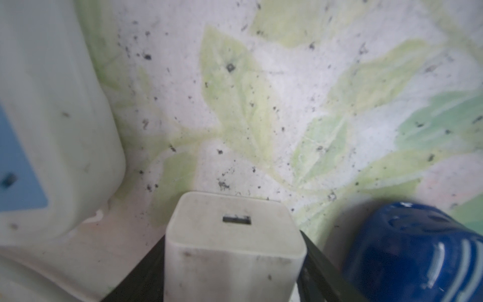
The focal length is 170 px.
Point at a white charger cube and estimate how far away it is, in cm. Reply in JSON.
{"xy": [235, 253], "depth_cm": 6.2}
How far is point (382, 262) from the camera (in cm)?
7.7
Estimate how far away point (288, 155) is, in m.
0.085
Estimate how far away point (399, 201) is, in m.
0.092
